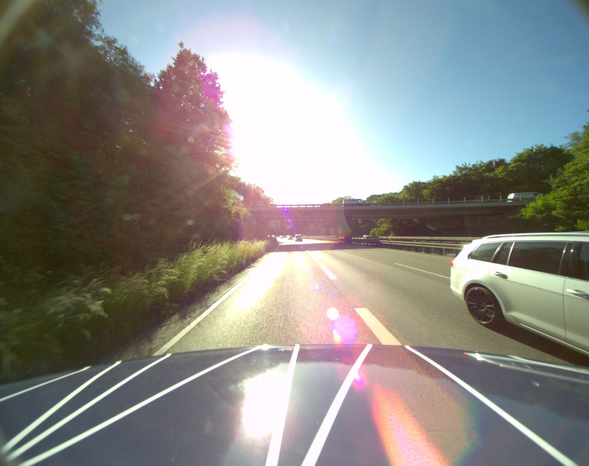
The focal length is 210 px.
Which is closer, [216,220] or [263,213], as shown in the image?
[216,220]

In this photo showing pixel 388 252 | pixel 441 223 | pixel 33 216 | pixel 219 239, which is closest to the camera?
pixel 33 216

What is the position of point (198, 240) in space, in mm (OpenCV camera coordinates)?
(-6013, 510, 13514)

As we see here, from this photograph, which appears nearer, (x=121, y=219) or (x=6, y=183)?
(x=6, y=183)

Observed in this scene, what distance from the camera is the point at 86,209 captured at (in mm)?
6621

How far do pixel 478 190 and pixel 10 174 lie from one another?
2484 inches

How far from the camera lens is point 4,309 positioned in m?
4.42

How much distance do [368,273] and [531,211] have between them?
2874 cm

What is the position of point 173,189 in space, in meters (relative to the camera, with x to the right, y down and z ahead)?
(-6.41, -2.25, 11.43)

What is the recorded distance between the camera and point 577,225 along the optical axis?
19823mm

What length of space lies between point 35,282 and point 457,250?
10.00 m

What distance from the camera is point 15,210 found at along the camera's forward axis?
16.4ft

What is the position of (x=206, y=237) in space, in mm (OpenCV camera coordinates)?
(-6325, 353, 15461)

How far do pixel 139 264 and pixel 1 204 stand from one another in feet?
13.9

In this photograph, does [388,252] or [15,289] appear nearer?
[15,289]

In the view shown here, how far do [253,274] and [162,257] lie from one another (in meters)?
4.30

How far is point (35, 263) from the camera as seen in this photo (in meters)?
5.26

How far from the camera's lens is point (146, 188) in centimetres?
979

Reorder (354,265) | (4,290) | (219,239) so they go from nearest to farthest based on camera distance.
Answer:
(4,290) → (354,265) → (219,239)

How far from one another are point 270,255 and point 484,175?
54.6 meters

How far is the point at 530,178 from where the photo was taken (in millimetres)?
42945

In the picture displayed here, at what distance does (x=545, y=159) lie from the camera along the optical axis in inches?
1704

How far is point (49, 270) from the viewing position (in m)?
6.50
